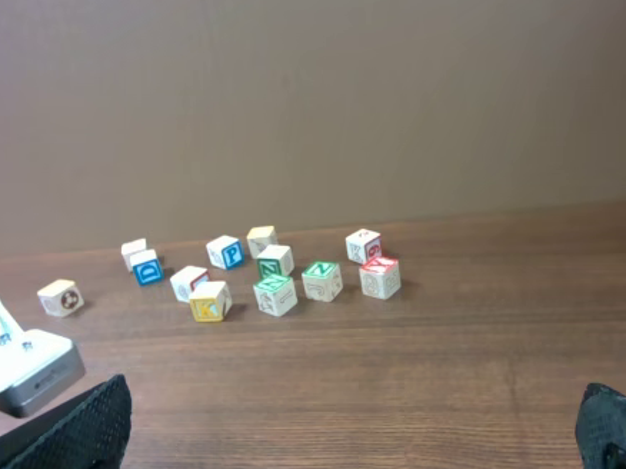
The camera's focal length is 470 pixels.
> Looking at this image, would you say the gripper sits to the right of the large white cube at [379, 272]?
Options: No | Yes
No
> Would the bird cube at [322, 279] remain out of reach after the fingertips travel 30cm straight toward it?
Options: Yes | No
Yes
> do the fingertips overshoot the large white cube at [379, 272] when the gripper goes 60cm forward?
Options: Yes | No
Yes
